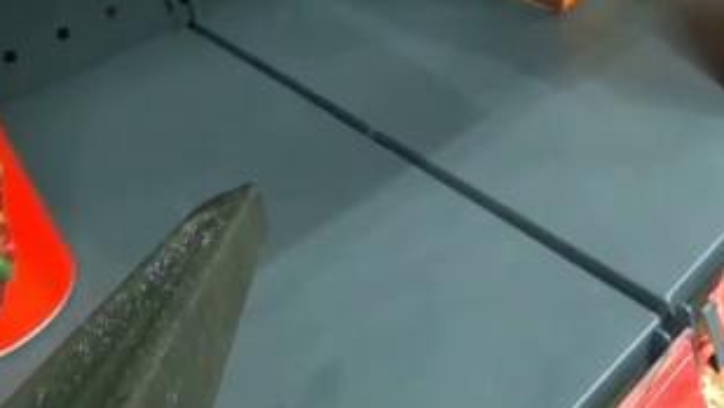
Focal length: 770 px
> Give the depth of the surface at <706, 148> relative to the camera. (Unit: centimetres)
31.5 cm.
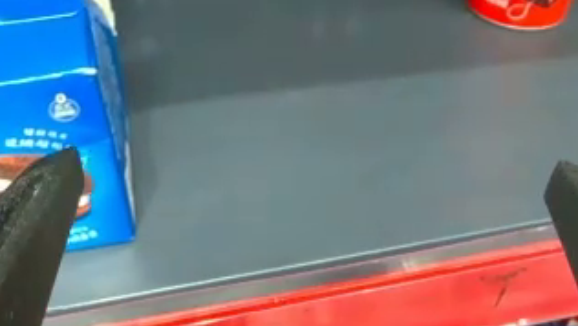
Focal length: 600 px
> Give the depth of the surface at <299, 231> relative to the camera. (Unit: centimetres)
27.0 cm.
